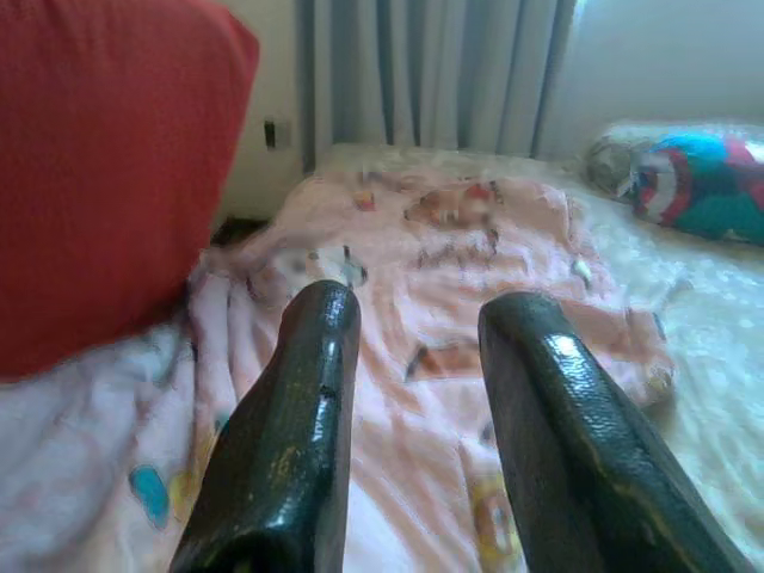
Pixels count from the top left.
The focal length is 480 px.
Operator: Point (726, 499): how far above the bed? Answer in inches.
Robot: 0.0 in.
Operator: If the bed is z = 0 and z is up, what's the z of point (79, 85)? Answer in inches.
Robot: 12.7 in.
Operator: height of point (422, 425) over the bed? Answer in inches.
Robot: 3.4 in.
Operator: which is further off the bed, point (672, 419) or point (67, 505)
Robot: Point (67, 505).
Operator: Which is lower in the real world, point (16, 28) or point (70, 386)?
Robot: Point (70, 386).
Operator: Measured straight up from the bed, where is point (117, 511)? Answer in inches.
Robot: 3.5 in.
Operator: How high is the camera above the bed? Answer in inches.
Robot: 16.3 in.
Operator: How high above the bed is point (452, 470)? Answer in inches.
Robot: 2.9 in.
